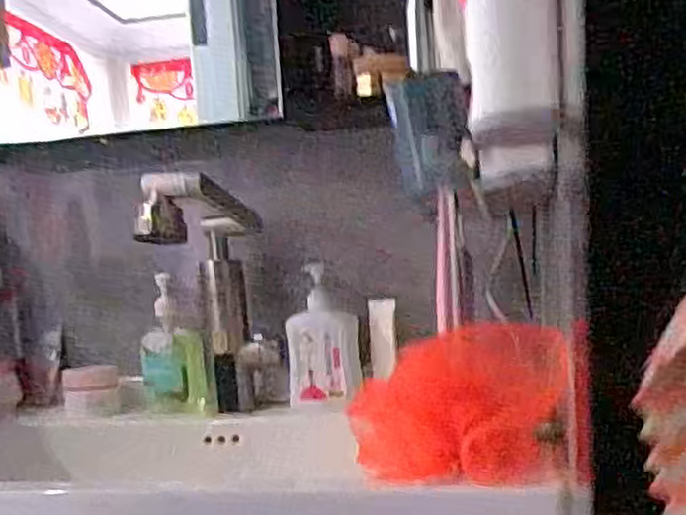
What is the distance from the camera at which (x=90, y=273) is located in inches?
53.28

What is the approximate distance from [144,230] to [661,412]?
2.192 ft

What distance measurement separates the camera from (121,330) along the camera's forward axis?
52.76 inches

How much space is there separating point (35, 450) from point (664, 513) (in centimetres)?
111.7

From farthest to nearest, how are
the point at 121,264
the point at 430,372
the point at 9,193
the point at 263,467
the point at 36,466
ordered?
the point at 121,264 > the point at 9,193 > the point at 36,466 > the point at 263,467 > the point at 430,372

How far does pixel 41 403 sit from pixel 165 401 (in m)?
0.28

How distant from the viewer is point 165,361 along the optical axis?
1.00 metres

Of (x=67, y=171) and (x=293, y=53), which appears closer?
(x=293, y=53)

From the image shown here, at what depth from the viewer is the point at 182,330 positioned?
1.00 metres

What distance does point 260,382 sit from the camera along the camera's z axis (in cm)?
100.7

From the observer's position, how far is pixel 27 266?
4.081ft

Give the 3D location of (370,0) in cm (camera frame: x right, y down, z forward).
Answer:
(3.9, -32.9, 97.7)

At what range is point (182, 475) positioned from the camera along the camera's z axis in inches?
37.32

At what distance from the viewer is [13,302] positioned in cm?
112.5

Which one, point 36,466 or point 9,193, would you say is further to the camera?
point 9,193

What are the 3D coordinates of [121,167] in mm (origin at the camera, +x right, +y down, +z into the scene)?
(-436, -168, 1446)

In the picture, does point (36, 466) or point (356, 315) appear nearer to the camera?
point (356, 315)

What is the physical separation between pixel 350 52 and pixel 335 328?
365 mm

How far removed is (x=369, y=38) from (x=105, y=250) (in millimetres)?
717

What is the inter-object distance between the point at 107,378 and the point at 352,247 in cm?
41.7

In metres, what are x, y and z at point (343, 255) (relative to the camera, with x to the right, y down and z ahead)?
(0.002, 0.001, 0.967)

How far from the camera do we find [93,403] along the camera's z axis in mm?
1028

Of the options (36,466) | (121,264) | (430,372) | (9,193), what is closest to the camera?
(430,372)
